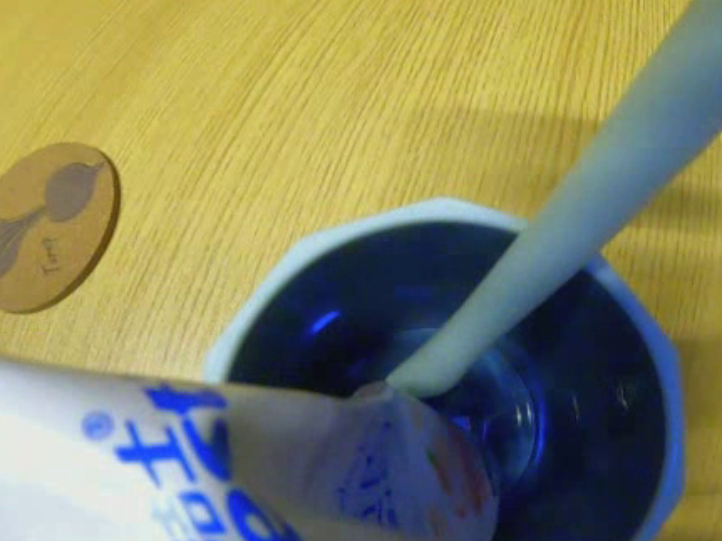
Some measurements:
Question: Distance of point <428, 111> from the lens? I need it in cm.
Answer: 21.6 centimetres

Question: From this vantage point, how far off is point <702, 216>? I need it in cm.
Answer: 18.6 centimetres

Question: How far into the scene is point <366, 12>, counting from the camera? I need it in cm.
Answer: 24.1 centimetres

